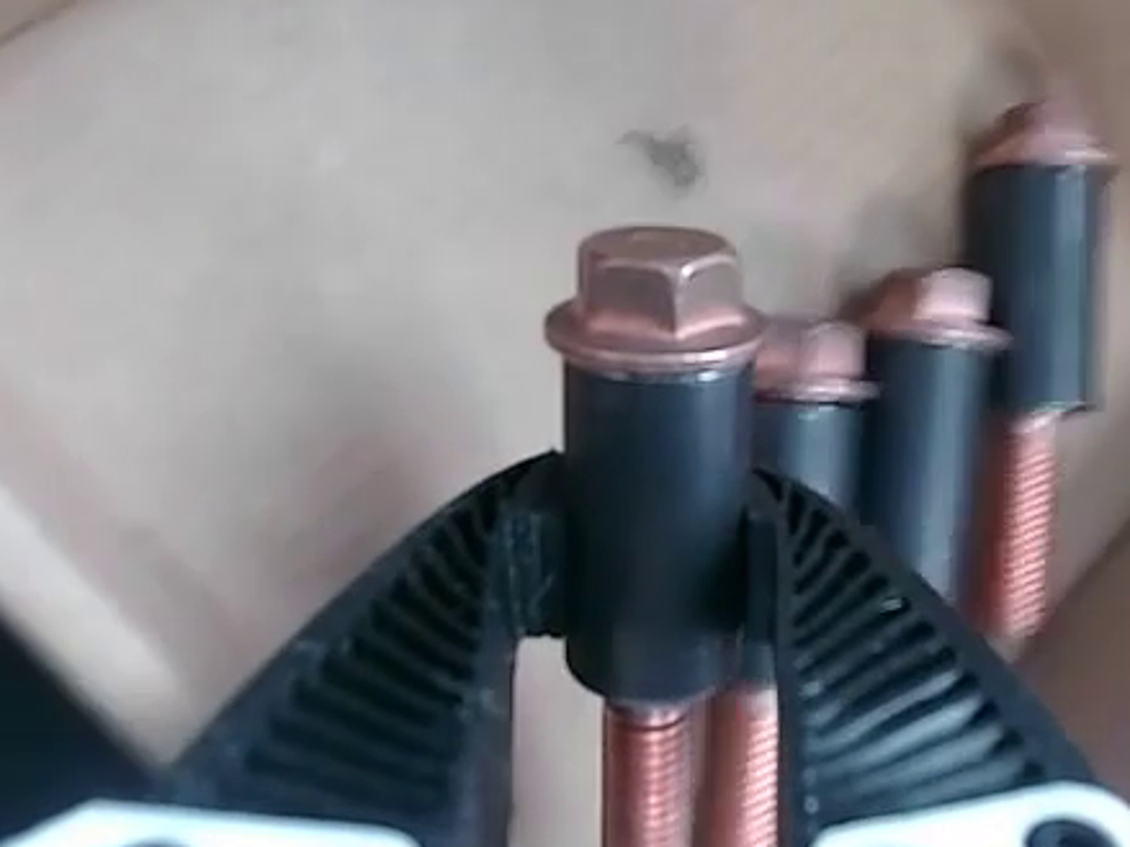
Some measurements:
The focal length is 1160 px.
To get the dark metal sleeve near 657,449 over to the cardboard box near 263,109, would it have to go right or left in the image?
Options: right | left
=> left
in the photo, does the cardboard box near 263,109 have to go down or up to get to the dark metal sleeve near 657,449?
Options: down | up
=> down
